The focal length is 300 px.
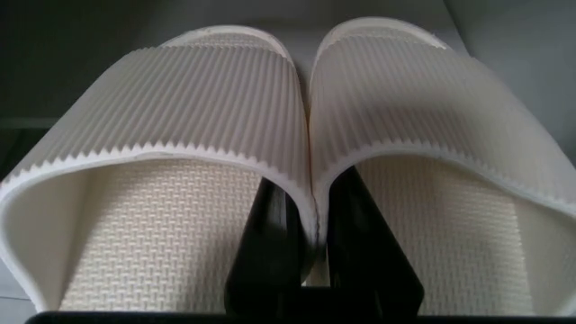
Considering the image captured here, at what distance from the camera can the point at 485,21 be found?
0.22 metres

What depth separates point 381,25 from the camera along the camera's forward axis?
0.573 feet

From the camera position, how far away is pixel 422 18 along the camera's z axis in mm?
252

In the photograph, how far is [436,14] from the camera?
25.4 centimetres

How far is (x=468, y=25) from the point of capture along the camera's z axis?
23.5 cm
